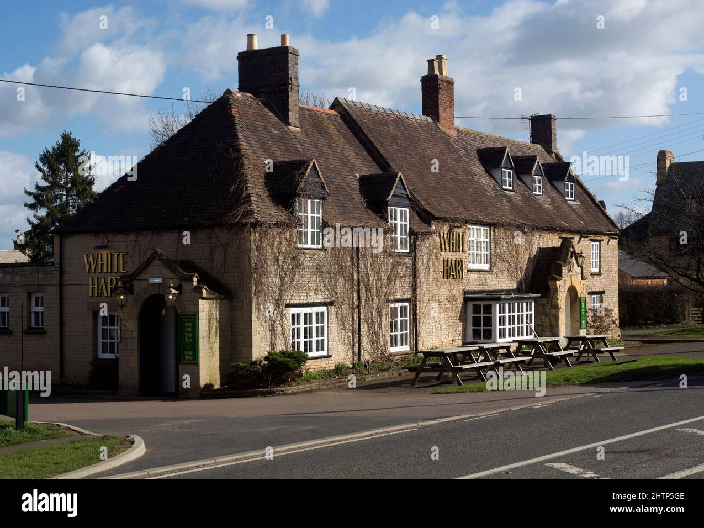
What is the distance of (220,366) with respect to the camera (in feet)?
68.4

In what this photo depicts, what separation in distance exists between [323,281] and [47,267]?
28.2 feet

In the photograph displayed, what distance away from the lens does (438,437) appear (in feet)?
41.8

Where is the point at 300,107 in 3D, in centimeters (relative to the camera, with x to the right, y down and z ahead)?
(-175, -529, 2772)

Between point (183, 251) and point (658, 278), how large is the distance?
139 feet

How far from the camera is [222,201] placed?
21.5 meters

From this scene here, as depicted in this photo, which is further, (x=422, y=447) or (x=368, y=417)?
(x=368, y=417)

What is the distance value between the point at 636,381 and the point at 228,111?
13388mm

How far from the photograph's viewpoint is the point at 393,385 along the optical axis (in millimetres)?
21686

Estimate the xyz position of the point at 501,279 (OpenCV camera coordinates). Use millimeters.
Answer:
(5443, 554, 29932)

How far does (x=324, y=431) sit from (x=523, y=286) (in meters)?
18.7

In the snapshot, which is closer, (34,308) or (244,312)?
(244,312)

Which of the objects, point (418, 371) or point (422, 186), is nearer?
point (418, 371)

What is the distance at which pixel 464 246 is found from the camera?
27981mm

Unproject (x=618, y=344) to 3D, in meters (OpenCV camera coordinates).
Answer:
(11.14, 3.36, 34.30)

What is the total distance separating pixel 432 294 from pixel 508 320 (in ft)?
13.4

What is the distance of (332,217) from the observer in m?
23.2

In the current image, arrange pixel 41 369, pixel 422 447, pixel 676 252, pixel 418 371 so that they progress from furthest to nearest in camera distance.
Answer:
pixel 676 252 > pixel 41 369 > pixel 418 371 > pixel 422 447

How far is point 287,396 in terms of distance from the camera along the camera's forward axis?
1989 cm

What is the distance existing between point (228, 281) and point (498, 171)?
51.4 ft

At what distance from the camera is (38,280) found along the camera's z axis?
81.7 feet

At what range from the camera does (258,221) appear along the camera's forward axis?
20627 mm
